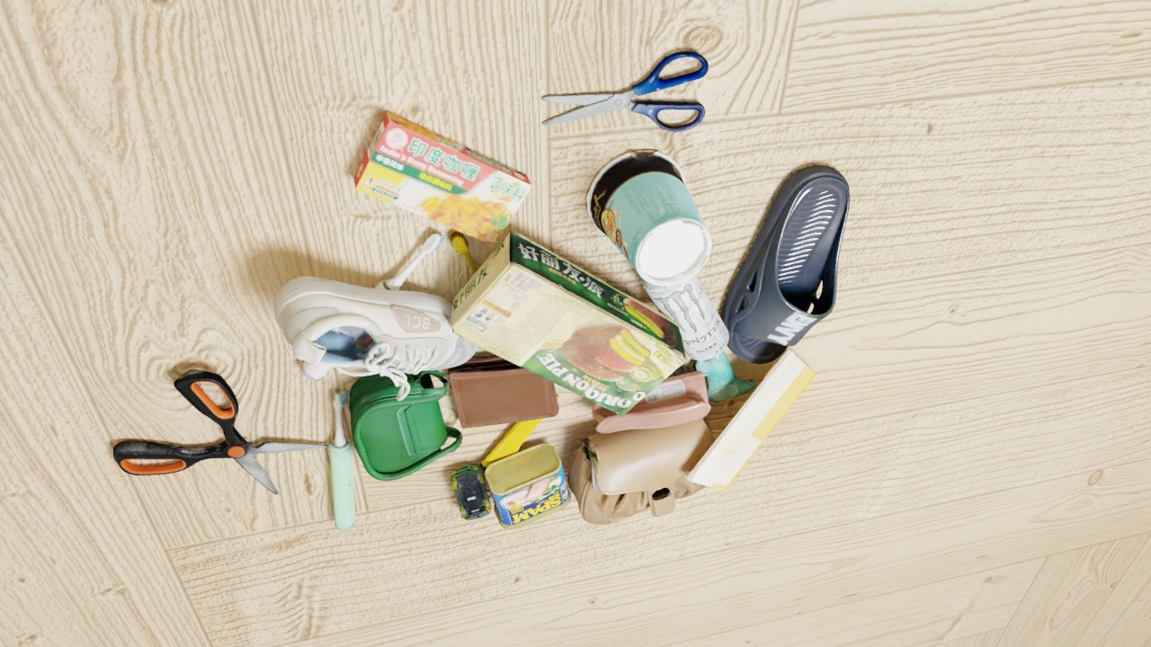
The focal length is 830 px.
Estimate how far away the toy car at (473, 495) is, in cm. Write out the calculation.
Opposite edges: (463, 466), (478, 518)
True size across the view ≈ 7.0 cm
Size in pixels = √((478 − 463)² + (518 − 466)²) = 54 px
Depth = focal length × true size ÷ size in pixels = 830 × 7.0 ÷ 54 = 107.6 cm
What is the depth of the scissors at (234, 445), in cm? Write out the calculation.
Opposite edges: (114, 455), (325, 445)
True size across the view ≈ 24.1 cm
Size in pixels = √((325 − 114)² + (455 − 445)²) = 211 px
Depth = focal length × true size ÷ size in pixels = 830 × 24.1 ÷ 211 = 94.8 cm
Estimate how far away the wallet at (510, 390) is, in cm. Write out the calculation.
Opposite edges: (450, 390), (556, 391)
True size across the view ≈ 12.6 cm
Size in pixels = √((556 − 450)² + (391 − 390)²) = 106 px
Depth = focal length × true size ÷ size in pixels = 830 × 12.6 ÷ 106 = 98.7 cm
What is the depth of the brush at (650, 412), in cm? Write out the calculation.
Opposite edges: (593, 418), (707, 389)
True size across the view ≈ 14.5 cm
Size in pixels = √((707 − 593)² + (418 − 389)²) = 118 px
Depth = focal length × true size ÷ size in pixels = 830 × 14.5 ÷ 118 = 102.0 cm
